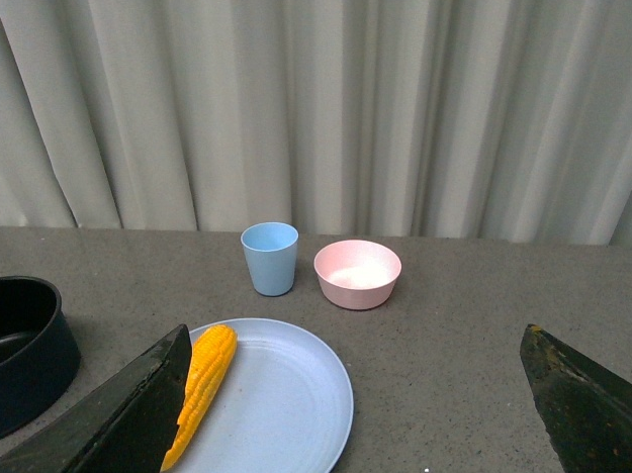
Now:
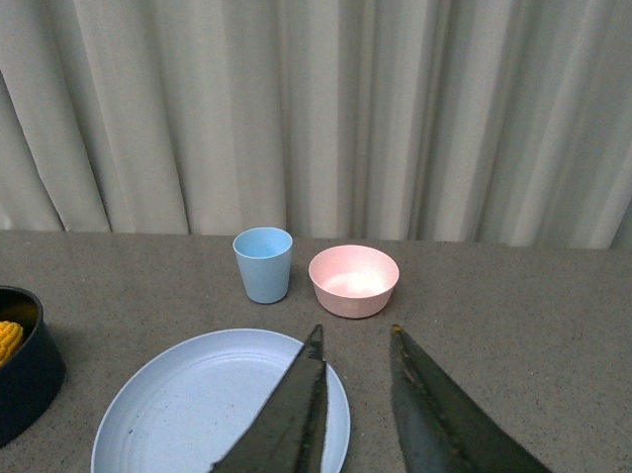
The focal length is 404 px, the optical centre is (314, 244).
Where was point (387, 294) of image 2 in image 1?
[390, 287]
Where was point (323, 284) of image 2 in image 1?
[328, 277]
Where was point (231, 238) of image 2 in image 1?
[238, 233]
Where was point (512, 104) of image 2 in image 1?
[511, 103]
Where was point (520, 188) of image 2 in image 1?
[520, 185]
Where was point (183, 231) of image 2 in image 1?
[192, 228]
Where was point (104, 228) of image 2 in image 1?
[115, 225]
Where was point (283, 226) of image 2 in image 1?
[289, 222]
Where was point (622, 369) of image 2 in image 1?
[617, 358]
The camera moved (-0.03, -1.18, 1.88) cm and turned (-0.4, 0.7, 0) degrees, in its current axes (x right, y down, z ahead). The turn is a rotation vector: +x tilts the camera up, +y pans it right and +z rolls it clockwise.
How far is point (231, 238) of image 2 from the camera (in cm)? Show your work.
Same point in image 1: (238, 233)
Lens distortion: small
Without the rotation = (238, 233) rotated by (0.4, -0.7, 0) degrees = (233, 230)
Disparity in y = 230 − 238 = -8 px, too small to triangulate
Depth by eye ≈ 70.8 cm
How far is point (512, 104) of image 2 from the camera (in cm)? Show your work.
Same point in image 1: (511, 103)
Lens distortion: small
Without the rotation = (511, 103) rotated by (0.4, -0.7, 0) degrees = (505, 101)
Disparity in x = 505 − 512 = -7 px, too small to triangulate
Depth by eye ≈ 61.2 cm
